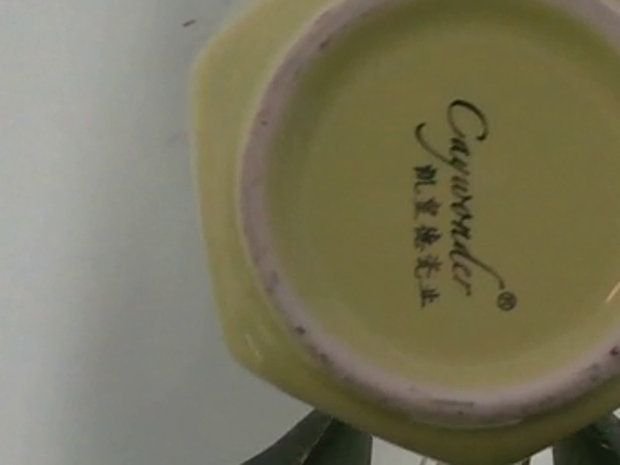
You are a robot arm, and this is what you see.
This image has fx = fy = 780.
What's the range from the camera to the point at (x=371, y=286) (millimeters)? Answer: 84 millimeters
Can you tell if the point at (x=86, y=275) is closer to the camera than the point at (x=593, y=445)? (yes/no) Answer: No
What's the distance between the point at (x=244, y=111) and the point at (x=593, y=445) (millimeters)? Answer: 64 millimeters
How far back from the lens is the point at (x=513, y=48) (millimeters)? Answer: 78 millimeters
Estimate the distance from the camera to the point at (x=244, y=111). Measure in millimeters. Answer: 84 millimeters
